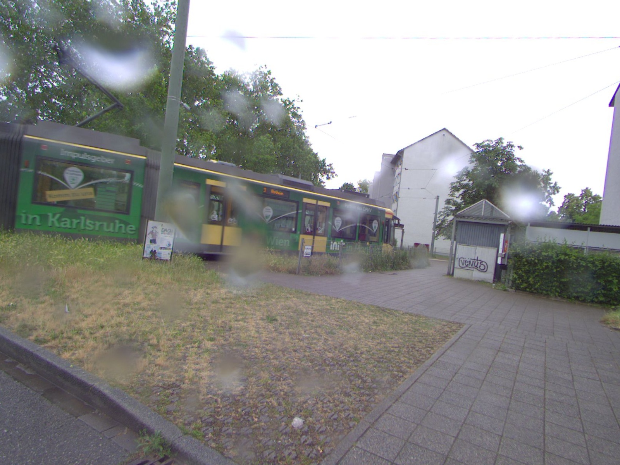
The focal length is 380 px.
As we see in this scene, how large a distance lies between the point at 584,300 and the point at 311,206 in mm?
11716

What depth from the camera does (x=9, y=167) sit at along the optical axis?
34.4 ft

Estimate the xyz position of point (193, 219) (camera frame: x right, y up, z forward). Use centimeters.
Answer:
(-380, 42, 1278)

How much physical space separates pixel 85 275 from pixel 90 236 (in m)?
4.51

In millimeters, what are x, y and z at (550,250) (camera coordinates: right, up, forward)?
(7583, -537, 11671)

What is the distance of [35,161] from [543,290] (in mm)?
16543

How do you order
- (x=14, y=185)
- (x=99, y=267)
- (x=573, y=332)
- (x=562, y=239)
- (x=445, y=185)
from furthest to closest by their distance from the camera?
(x=445, y=185) > (x=562, y=239) > (x=14, y=185) > (x=99, y=267) > (x=573, y=332)

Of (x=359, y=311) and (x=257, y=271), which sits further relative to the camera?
(x=257, y=271)

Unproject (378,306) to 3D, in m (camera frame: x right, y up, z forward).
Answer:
(1.42, -1.48, 7.87)

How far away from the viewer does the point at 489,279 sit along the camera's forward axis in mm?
14961

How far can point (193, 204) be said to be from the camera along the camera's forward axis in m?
12.7

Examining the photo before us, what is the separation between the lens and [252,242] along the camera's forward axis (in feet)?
46.8

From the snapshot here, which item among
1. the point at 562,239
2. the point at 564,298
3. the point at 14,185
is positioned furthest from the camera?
the point at 562,239

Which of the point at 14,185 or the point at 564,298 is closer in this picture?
the point at 14,185

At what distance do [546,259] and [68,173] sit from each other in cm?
1434

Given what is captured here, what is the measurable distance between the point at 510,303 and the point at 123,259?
9723 mm

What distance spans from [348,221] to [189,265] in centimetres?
1235

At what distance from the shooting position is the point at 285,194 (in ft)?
49.6

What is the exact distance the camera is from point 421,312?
302 inches

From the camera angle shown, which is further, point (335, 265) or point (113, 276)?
point (335, 265)

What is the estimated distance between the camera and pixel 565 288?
11.4 m

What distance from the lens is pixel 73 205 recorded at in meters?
11.0

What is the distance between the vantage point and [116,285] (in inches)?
279
